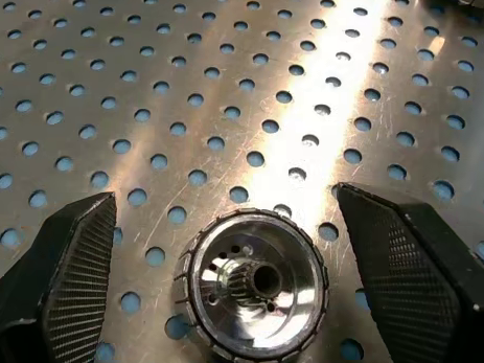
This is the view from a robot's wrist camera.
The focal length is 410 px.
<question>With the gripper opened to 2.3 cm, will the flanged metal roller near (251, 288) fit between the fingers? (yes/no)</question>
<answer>No</answer>
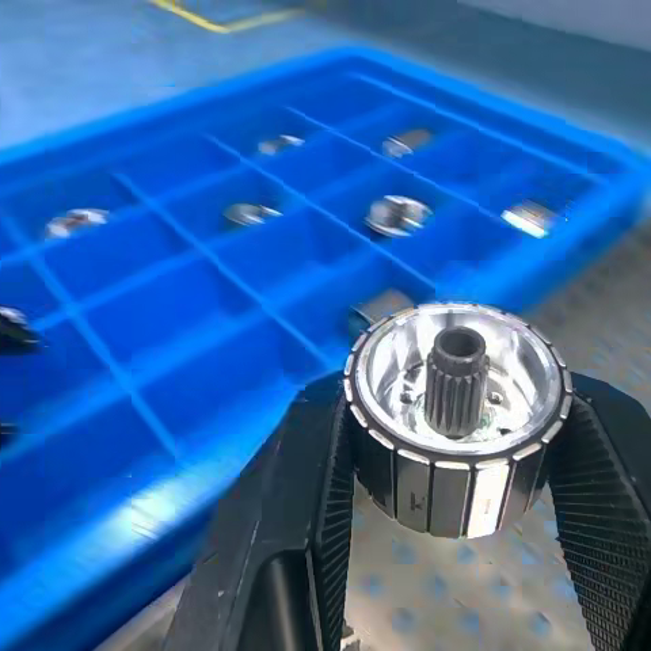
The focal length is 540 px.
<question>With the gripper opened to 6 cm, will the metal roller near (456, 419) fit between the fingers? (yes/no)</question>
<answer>Yes</answer>
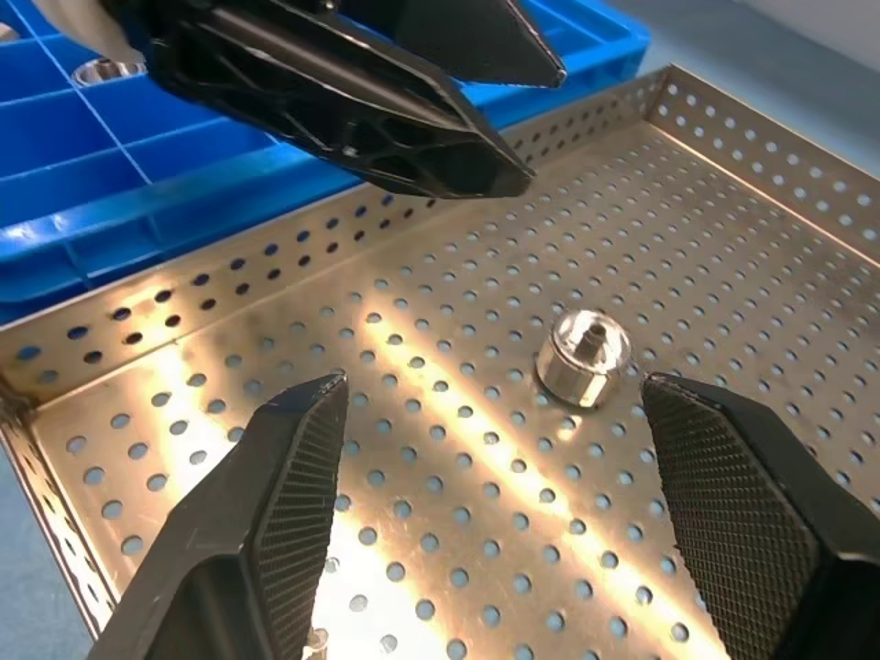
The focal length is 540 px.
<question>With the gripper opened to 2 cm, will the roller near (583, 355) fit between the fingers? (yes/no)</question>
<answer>No</answer>
